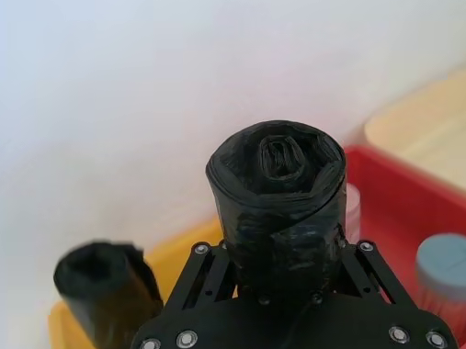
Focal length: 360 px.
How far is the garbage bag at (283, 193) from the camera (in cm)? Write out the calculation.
Real span ≈ 6.1 cm
Edge pixels: (264, 122), (310, 293)
Span in pixels = √((310 − 264)² + (293 − 122)²) = 177 px
Depth = focal length × real span / span in pixels = 360 × 6.1 / 177 = 12.4 cm
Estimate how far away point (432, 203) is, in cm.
35.6
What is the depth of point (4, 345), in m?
0.297
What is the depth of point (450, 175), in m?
0.476
